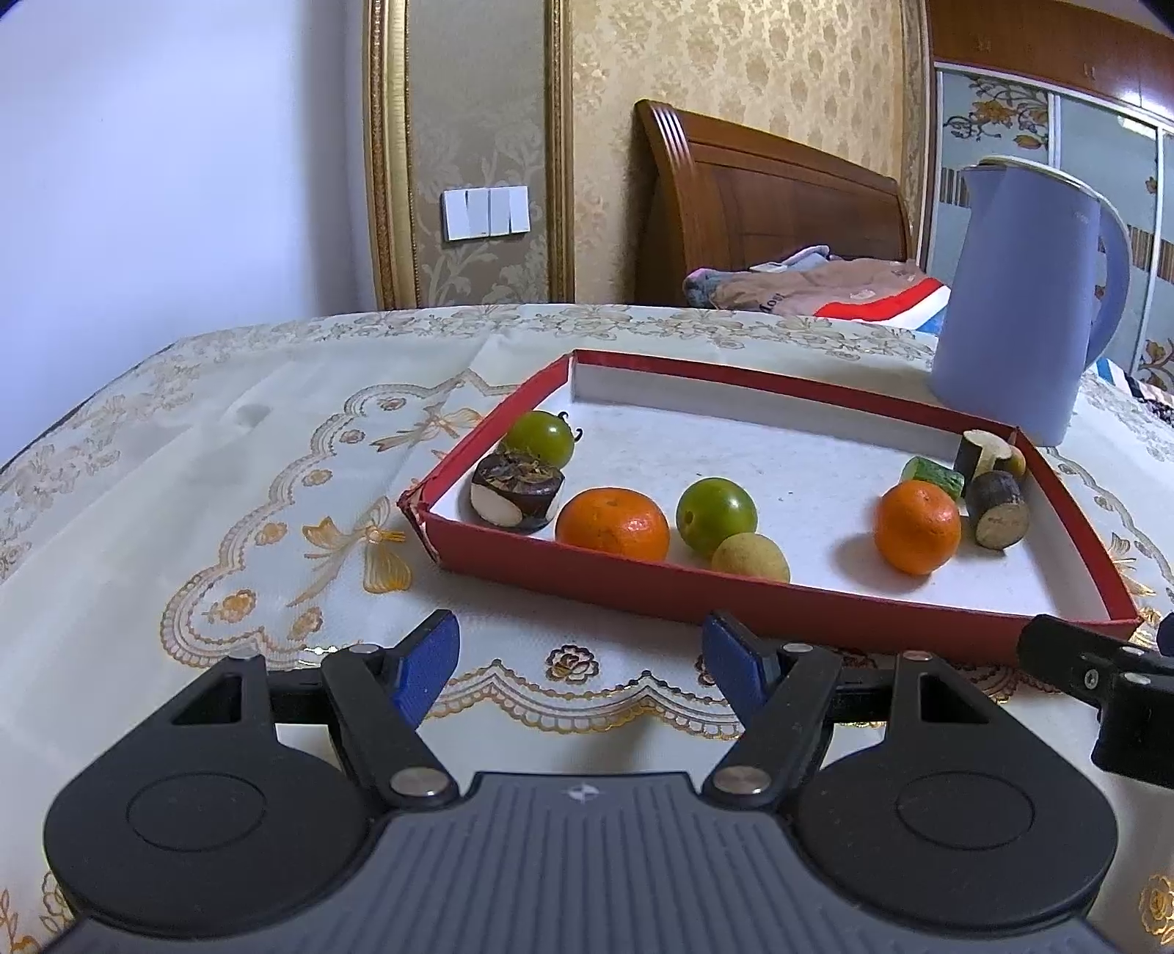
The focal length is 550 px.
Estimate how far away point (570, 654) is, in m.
0.190
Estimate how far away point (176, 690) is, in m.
0.160
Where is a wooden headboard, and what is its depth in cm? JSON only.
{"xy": [771, 213], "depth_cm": 132.0}
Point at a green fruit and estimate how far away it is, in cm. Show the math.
Pixel: (541, 438)
Endpoints: (512, 425), (574, 447)
Apparent size = √((574 − 512)² + (447 − 425)²) = 66 px
True size ≈ 3.3 cm
Distance from the camera = focal length × true size ÷ apparent size = 550 × 3.3 ÷ 66 = 27.5 cm
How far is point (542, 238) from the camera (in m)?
0.977
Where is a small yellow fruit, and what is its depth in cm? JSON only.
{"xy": [749, 557], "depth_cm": 19.4}
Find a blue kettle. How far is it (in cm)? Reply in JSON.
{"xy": [1028, 293], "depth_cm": 30.5}
